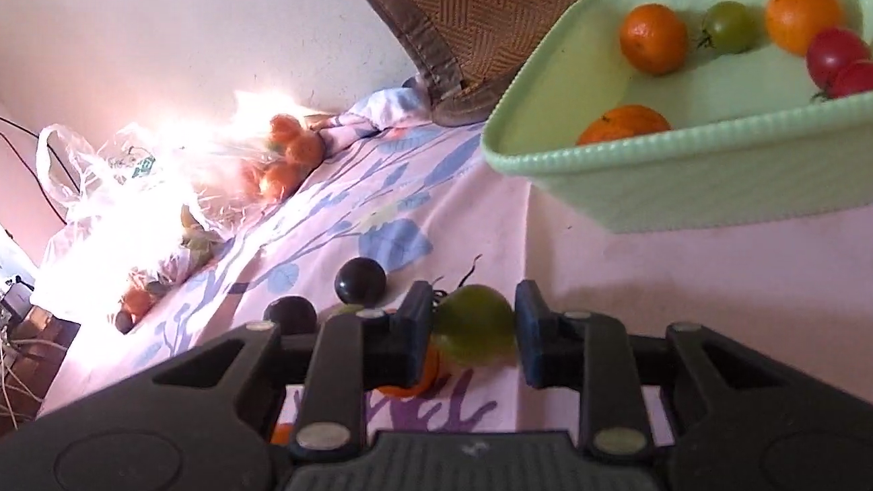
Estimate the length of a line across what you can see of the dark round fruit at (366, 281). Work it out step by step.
Actual size ≈ 2.5 cm
Opposite edges: (335, 277), (386, 285)
Size in the image = sqrt((386 - 335)^2 + (285 - 277)^2) = 52 px
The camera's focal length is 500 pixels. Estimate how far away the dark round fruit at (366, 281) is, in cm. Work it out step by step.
Distance = focal length * actual size / size in the image = 500 * 2.5 / 52 = 24.0 cm
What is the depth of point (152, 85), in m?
0.507
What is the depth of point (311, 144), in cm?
47.9
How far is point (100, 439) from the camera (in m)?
0.046
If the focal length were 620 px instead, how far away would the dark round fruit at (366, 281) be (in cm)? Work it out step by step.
Distance = focal length * actual size / size in the image = 620 * 2.5 / 52 = 29.8 cm
